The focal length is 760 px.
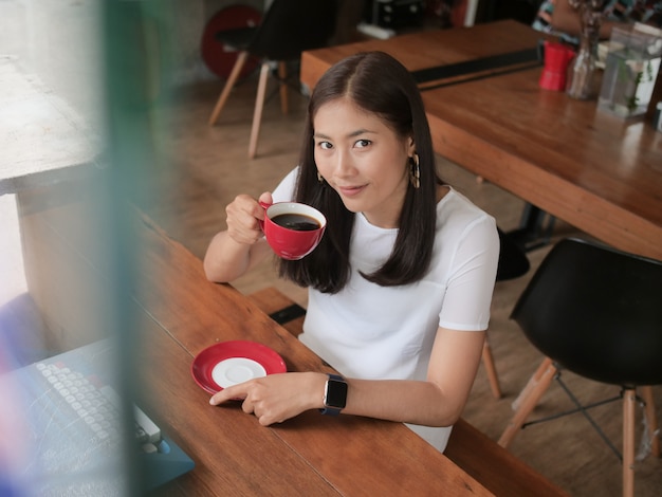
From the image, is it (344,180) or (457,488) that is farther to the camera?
(344,180)

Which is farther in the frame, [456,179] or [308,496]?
[456,179]

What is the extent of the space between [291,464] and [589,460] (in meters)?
1.38

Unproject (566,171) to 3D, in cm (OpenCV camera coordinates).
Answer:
(58, -19, 187)

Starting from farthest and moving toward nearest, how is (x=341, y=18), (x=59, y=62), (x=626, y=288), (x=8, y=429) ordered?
1. (x=341, y=18)
2. (x=626, y=288)
3. (x=8, y=429)
4. (x=59, y=62)

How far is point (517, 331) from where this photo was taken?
2.60 meters

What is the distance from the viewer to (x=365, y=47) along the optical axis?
251cm

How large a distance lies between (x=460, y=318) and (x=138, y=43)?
104 cm

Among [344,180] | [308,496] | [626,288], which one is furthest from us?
[626,288]

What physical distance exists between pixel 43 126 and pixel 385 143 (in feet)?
2.83

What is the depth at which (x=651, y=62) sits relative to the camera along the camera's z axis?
2.13m

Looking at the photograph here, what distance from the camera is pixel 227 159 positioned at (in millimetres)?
3529

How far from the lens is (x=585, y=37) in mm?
2234

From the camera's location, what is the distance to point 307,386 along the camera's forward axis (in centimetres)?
108

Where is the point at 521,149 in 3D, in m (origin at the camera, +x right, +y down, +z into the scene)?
(0.49, -0.25, 1.96)

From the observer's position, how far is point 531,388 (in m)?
1.95

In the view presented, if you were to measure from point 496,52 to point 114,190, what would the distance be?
248 cm

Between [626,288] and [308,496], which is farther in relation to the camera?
[626,288]

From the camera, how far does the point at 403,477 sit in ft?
3.30

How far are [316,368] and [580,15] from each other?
5.12 ft

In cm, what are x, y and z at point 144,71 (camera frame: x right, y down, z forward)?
(-7, -7, 28)

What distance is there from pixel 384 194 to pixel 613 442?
132 centimetres

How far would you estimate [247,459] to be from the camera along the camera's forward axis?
1009 millimetres
